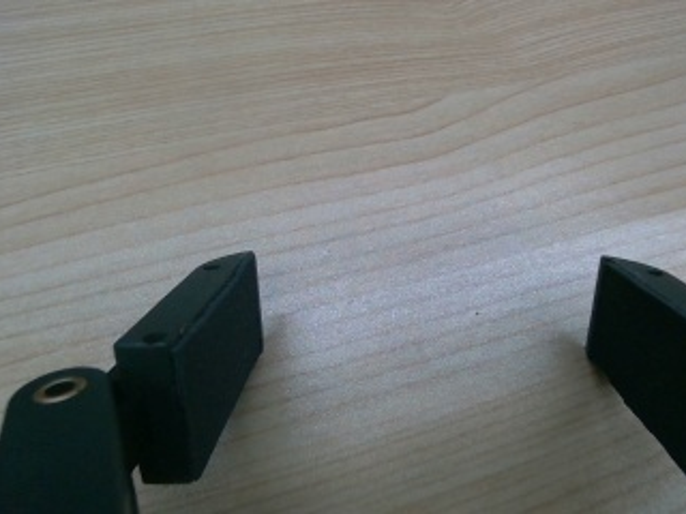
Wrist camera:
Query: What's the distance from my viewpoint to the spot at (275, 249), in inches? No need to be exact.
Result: approx. 5in
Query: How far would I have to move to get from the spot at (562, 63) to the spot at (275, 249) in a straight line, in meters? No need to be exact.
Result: approx. 0.11m
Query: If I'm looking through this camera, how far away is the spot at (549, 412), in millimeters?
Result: approx. 96mm
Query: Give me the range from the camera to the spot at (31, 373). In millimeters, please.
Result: approx. 109mm
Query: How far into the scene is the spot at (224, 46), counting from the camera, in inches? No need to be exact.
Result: approx. 6in
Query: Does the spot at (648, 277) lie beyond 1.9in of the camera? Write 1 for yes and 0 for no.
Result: 1
